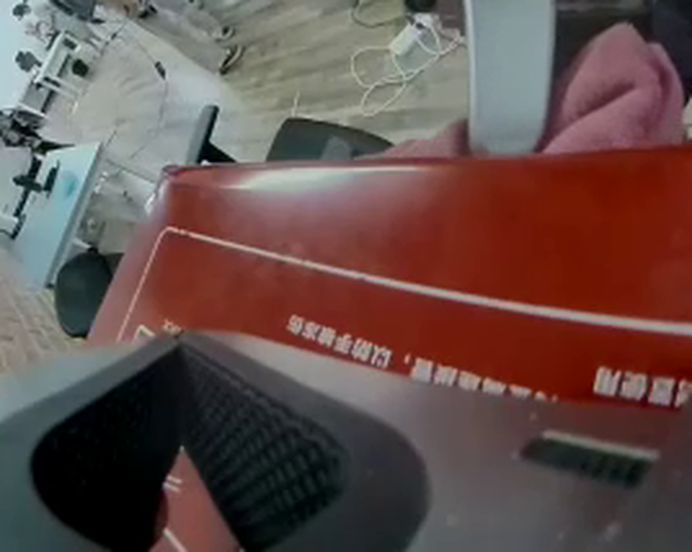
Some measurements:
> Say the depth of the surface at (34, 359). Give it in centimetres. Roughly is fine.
It's about 79cm away.
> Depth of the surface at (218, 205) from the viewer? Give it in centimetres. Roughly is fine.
Depth: 15cm.
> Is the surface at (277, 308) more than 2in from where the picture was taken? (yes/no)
yes
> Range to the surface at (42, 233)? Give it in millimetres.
It's about 1823mm away.
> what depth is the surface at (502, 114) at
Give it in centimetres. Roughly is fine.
Its depth is about 13cm.
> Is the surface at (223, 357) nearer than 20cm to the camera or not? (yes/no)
yes
